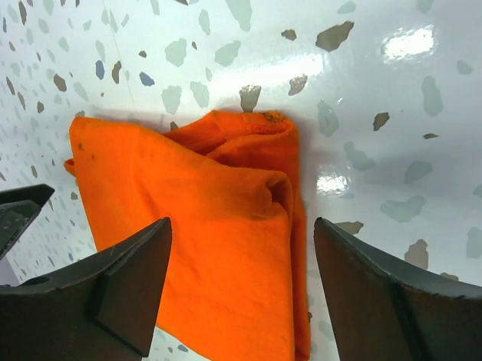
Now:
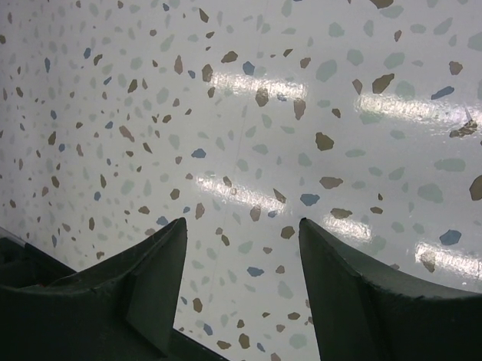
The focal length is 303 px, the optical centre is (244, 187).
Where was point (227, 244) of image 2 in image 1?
out of view
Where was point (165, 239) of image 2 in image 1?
on the gripper
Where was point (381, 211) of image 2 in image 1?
out of view
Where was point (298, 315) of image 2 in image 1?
out of view
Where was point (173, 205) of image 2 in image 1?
out of view
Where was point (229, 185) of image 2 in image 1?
out of view
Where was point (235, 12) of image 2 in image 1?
hidden
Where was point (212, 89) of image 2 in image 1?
hidden
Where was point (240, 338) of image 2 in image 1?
out of view
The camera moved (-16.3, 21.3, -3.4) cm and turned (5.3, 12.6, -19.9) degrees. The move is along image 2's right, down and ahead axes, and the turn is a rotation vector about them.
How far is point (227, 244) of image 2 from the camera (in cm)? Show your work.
In image 1: out of view, so can't triangulate
Depth ≈ 34.3 cm
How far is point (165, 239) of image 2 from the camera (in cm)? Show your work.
In image 1: it moves with the camera, so can't triangulate
Depth ≈ 11.0 cm
